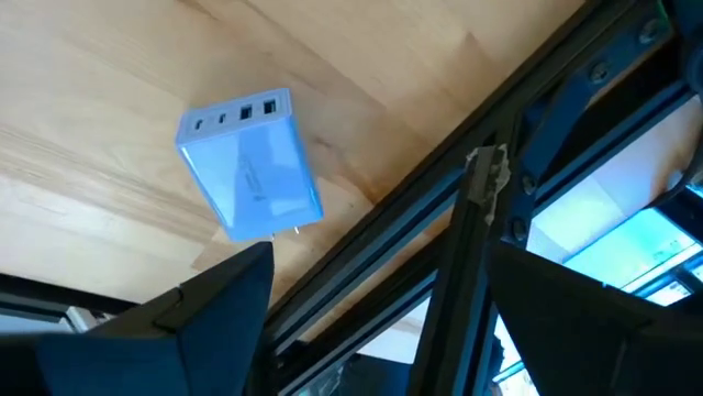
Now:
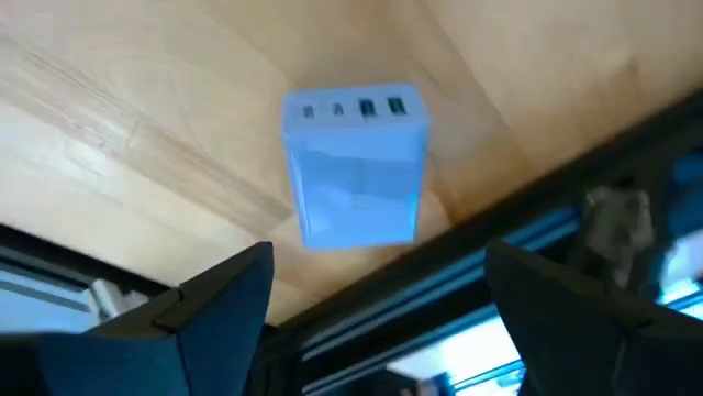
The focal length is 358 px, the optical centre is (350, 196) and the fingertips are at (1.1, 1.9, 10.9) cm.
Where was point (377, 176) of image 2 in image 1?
[268, 169]
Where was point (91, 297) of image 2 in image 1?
[67, 324]
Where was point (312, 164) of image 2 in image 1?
[209, 168]
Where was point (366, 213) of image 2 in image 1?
[268, 203]
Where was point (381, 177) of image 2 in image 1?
[272, 169]
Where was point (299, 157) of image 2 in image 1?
[195, 164]
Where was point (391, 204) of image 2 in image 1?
[290, 190]
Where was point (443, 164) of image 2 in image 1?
[344, 152]
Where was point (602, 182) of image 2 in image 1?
[476, 143]
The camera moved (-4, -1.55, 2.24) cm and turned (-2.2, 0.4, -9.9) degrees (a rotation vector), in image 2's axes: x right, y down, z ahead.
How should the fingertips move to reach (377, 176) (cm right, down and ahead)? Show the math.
Same point in image 1: (268, 169)
Lens distortion: small
Without the rotation = (268, 169) rotated by (2.2, -0.4, 9.9) degrees = (272, 141)
Shift in x = 272 - 377 = -105 px
Pixels from centre = 272 - 350 = -78 px
Depth = (focal length * move right - pixels from centre * move ahead) / shift = (358 * (-4) - (-78) * 2.24) / (-105) = (-1432 - (-174.72)) / (-105) = -1257.28 / (-105) = 12.0 cm
Right of the camera = (x - centre x) * depth / focal length = (377 - 350) * 12.0 / 358 = 0.9 cm
Down from the camera = (y - centre y) * depth / focal length = (176 - 196) * 12.0 / 358 = -0.7 cm
From the fingertips = (right, down, depth) - fingertips = (0.9, -0.7, 12.0) - (1.1, 1.9, 10.9) = (-0.2, -2.6, 1.1) cm
If I closed now, would that point be between the fingertips? no
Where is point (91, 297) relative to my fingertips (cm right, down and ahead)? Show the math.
Same point in image 1: (67, 324)
Lens distortion: small
Without the rotation = (67, 324) rotated by (2.2, -0.4, 9.9) degrees = (49, 259)
Shift in x = 49 - 91 = -42 px
Pixels from centre = 49 - 350 = -301 px
Depth = (focal length * move right - pixels from centre * move ahead) / shift = (358 * (-4) - (-301) * 2.24) / (-42) = (-1432 - (-674.24)) / (-42) = -757.76 / (-42) = 18.0 cm
Right of the camera: about -13.2 cm
Down from the camera: about 5.1 cm
From the fingertips = (right, down, depth) - fingertips = (-13.2, 5.1, 18.0) - (1.1, 1.9, 10.9) = (-14.3, 3.2, 7.1) cm
If I closed now, would that point be between the fingertips? no
